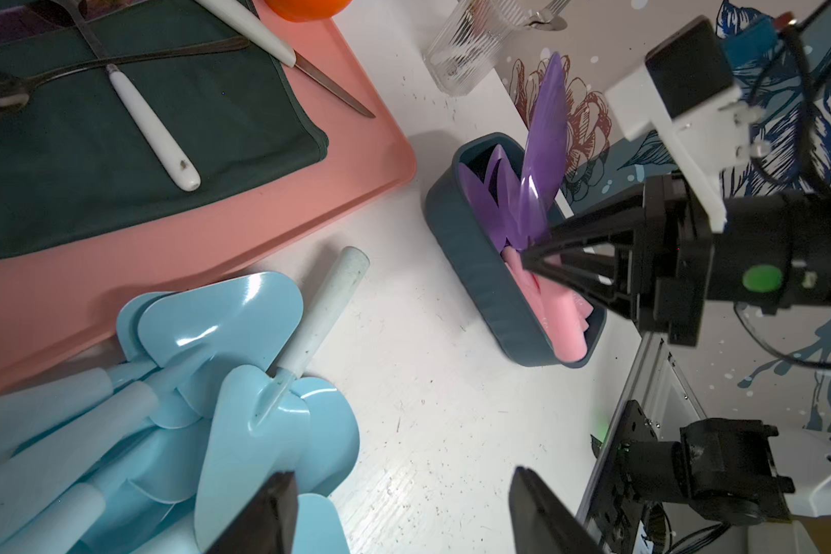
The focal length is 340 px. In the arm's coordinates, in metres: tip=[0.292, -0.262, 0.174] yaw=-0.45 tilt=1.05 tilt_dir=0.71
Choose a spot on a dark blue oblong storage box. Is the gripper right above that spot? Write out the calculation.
Dark blue oblong storage box: pixel (483, 274)
Where the gripper would land: (258, 474)
Error right in the image ≈ 0.177 m
Error up in the image ≈ 0.167 m
Image right, in the arm's axes = (cos(yaw), sin(yaw)) = (cos(-0.45), sin(-0.45)) = (0.900, -0.435)
Image up, in the arm's axes = (-sin(yaw), cos(yaw)) = (0.435, 0.900)
Move = error right * image right + error up * image up = 0.177 * (0.900, -0.435) + 0.167 * (0.435, 0.900) = (0.232, 0.073) m
New position = tip + move = (0.292, -0.262) + (0.232, 0.073) = (0.524, -0.189) m
Length of the move = sqrt(0.232^2 + 0.073^2) = 0.243 m
Lined up (within 0.02 m)? 0.243 >= 0.02, so no
